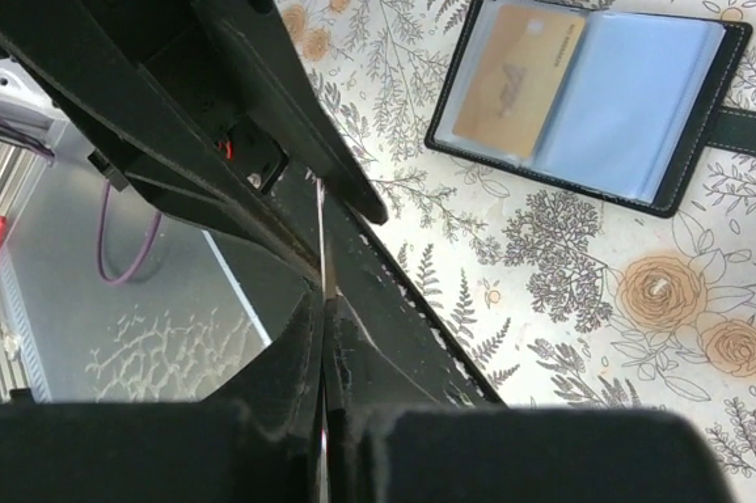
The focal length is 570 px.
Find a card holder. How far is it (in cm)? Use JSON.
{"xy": [626, 96], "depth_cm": 30.4}
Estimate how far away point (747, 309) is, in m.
0.27
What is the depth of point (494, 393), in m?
0.35
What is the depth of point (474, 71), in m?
0.36
